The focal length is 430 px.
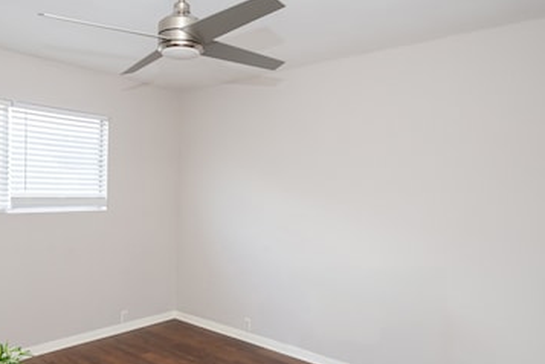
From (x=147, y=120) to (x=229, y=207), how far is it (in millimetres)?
1339

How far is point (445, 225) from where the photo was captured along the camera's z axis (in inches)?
133

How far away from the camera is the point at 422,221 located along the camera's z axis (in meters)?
3.48

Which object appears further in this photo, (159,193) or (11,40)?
(159,193)

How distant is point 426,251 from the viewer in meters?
3.45

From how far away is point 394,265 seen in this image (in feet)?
11.7

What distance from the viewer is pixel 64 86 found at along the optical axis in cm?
377

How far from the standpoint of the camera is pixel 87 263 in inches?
157

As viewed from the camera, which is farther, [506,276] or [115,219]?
[115,219]

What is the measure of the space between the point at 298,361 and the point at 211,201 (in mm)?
1841

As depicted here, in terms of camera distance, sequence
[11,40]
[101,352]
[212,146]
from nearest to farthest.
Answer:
1. [11,40]
2. [101,352]
3. [212,146]

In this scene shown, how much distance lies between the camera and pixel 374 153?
12.1 ft

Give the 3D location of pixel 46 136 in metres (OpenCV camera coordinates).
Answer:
(-2.11, -0.42, 3.68)

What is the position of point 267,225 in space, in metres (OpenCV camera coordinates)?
(-0.07, 0.43, 4.26)

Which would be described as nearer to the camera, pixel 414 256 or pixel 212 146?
pixel 414 256

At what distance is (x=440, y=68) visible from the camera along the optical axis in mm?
3410

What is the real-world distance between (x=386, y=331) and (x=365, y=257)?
0.59 m

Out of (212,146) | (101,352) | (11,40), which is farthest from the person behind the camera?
(212,146)

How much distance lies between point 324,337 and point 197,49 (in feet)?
9.37

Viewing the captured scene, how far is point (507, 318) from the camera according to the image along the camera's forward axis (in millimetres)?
3137

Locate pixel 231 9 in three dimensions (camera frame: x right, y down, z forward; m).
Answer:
(-0.18, -0.71, 1.76)

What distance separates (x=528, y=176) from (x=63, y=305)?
3.88 m

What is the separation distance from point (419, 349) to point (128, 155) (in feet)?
10.5
